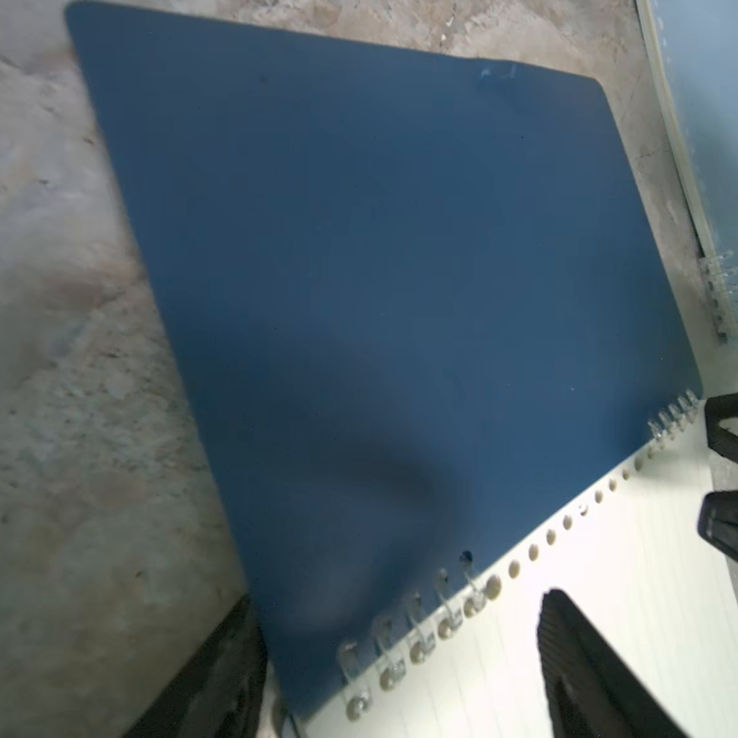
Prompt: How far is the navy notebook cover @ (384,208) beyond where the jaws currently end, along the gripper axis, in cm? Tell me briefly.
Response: Roughly 6.9 cm.

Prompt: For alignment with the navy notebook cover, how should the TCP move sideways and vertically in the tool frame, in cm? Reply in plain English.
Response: 0.6 cm left and 6.8 cm up to line up with the navy notebook cover.

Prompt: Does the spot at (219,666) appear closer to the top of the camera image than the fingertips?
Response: No.

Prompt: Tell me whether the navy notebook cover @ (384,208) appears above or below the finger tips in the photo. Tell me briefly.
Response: In the photo, the navy notebook cover @ (384,208) is above the finger tips.

